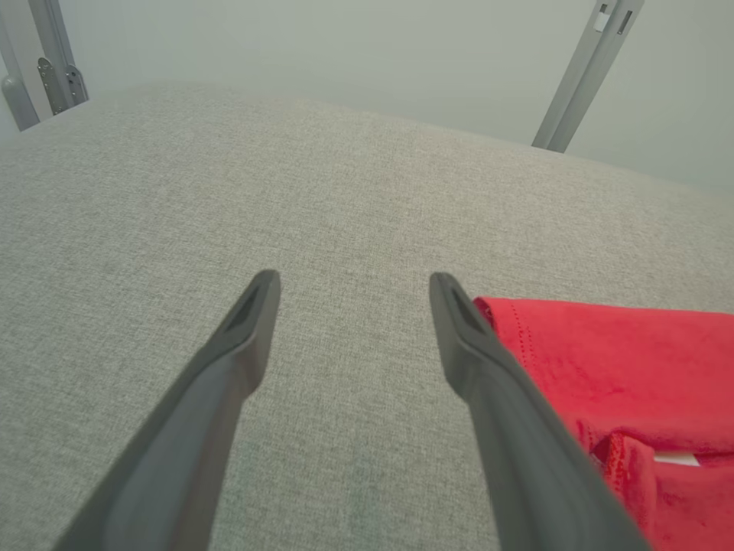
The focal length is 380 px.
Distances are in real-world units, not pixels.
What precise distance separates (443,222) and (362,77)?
0.547 m

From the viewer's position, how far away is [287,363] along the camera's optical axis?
17.9cm

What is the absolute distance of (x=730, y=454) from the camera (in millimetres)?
173

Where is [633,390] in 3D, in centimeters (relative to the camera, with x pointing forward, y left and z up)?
(18.3, -12.8, -5.5)

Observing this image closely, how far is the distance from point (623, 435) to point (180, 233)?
0.245m

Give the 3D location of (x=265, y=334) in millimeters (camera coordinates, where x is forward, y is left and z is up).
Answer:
(86, 24, -14)

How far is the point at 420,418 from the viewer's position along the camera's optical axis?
17.2 centimetres

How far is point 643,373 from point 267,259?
0.206 m

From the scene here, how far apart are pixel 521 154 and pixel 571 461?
0.387 m

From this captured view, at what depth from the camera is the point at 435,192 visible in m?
0.297

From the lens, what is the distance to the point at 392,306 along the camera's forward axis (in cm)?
21.0

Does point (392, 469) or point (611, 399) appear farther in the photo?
point (611, 399)

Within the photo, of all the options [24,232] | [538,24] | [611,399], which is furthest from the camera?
[538,24]

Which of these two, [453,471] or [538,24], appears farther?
[538,24]

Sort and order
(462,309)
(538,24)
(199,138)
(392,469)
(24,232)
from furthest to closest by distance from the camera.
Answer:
(538,24) → (199,138) → (24,232) → (392,469) → (462,309)

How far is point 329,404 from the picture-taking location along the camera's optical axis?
170 mm

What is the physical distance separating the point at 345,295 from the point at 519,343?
92 millimetres

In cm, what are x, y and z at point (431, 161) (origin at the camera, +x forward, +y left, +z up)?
(33.8, -5.9, 10.5)

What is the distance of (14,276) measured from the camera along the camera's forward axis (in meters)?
0.186

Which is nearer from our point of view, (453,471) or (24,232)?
(453,471)

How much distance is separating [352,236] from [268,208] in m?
0.062

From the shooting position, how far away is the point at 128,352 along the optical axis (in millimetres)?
170

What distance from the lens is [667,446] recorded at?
0.169m
